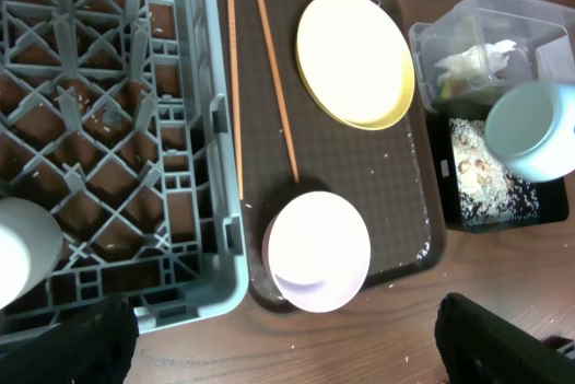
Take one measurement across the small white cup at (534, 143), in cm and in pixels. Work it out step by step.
Real size ≈ 10.3 cm
Edge pixels: (521, 176), (560, 85)
Size in pixels = √((560 − 521)² + (176 − 85)²) = 99 px
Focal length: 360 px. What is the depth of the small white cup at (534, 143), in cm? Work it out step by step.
Distance = focal length × real size / size in pixels = 360 × 10.3 / 99 = 37.5 cm
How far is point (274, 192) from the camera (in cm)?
39.3
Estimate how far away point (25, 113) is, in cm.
29.7
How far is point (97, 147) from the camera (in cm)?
31.1
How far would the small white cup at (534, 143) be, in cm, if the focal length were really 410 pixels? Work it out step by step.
Distance = focal length × real size / size in pixels = 410 × 10.3 / 99 = 42.7 cm
